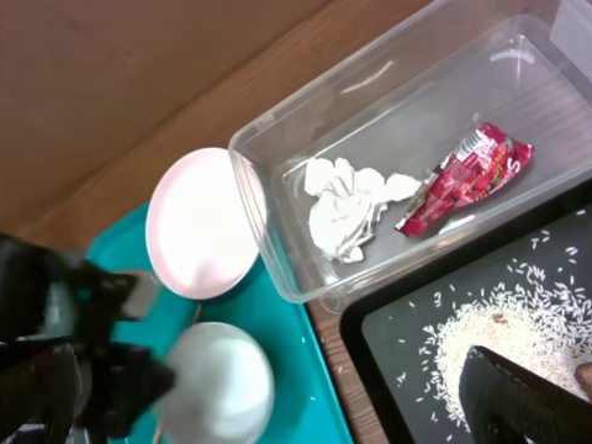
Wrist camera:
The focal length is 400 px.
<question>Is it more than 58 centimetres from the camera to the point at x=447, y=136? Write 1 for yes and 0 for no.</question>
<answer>0</answer>
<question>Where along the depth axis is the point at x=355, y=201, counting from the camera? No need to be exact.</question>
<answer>Estimated at 41 centimetres.</answer>
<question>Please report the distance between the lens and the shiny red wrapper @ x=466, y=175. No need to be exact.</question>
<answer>Roughly 38 centimetres.</answer>
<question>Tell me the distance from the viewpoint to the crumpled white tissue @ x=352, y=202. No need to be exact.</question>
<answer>About 41 centimetres.</answer>
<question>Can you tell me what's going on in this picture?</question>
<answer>A clear plastic bin holding some litter sits on a wooden surface beside a dark tray scattered with white grains and a teal tray with pale round dishes.</answer>
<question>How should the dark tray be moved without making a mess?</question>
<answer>Keep it level and move it slowly so the loose white grains don't spill.</answer>
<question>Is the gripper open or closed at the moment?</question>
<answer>It looks open, with its dark fingers well apart at the left and lower right edges.</answer>
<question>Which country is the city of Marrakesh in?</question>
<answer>Marrakesh is in Morocco.</answer>
